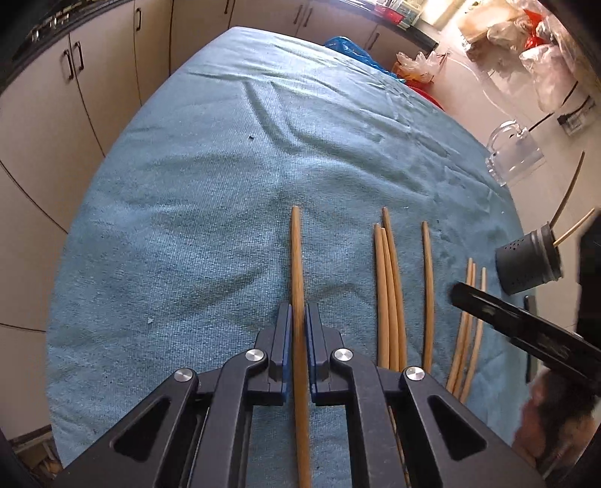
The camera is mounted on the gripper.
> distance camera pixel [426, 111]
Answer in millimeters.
In camera coordinates, pixel [426, 111] has a depth of 326 millimeters.
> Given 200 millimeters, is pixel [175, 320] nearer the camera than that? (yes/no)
yes
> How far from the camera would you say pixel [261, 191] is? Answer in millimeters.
The camera's distance to pixel [261, 191] comes out to 149 millimeters.
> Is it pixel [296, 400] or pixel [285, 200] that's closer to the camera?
Depth-wise, of pixel [296, 400] and pixel [285, 200], the nearer is pixel [296, 400].
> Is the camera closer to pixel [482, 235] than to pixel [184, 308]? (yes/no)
no
